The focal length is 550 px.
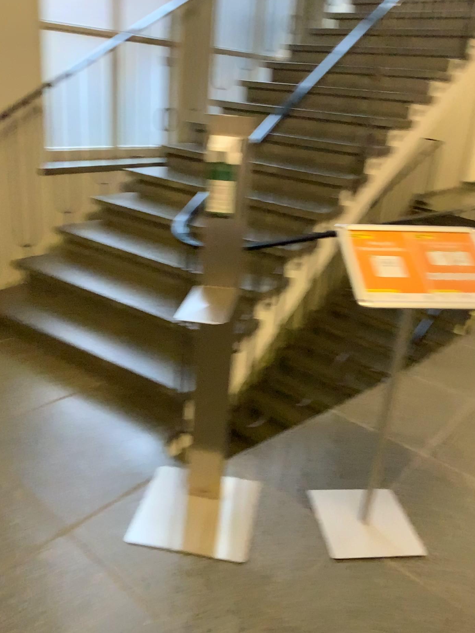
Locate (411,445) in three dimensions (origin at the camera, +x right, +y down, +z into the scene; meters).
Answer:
(0.79, 0.58, 2.46)

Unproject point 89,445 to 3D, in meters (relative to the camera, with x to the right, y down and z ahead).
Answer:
(-0.61, 0.54, 2.28)

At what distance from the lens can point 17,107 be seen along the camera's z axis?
3475mm

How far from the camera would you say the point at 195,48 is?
4.55 m

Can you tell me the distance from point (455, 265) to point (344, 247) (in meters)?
0.34

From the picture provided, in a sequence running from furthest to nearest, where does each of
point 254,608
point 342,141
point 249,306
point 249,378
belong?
point 342,141
point 249,378
point 249,306
point 254,608

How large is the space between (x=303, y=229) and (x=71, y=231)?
1536mm

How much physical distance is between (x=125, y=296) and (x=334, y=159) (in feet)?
5.73

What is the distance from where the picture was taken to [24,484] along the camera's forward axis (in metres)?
2.03

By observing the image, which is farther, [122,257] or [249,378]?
[122,257]

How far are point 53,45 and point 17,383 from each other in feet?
7.97

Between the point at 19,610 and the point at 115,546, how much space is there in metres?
0.33

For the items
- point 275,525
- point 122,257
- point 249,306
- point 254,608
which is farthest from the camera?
point 122,257

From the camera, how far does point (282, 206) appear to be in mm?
3347

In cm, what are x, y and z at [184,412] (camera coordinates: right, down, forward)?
(-20, 37, 213)

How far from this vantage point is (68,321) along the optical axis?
3012 mm

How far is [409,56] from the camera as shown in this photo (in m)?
3.82

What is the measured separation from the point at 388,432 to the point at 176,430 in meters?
0.99

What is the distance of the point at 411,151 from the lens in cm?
386

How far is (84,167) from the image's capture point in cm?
391

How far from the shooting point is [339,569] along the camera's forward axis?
5.87 ft

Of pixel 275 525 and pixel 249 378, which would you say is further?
pixel 249 378
